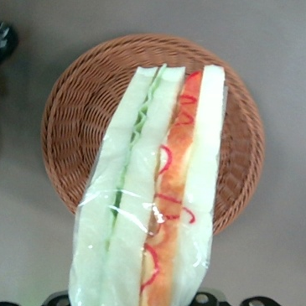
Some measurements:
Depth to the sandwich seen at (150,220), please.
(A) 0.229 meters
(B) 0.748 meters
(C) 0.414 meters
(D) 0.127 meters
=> D
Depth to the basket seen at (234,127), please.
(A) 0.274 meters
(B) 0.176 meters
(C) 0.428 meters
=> C
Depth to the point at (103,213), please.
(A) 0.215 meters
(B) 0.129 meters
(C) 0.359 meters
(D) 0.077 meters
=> B
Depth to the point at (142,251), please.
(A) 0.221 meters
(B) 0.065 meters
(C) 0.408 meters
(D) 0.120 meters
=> D
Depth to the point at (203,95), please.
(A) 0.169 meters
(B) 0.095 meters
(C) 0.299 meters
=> A
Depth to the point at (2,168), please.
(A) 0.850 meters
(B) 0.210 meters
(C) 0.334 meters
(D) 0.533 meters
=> D
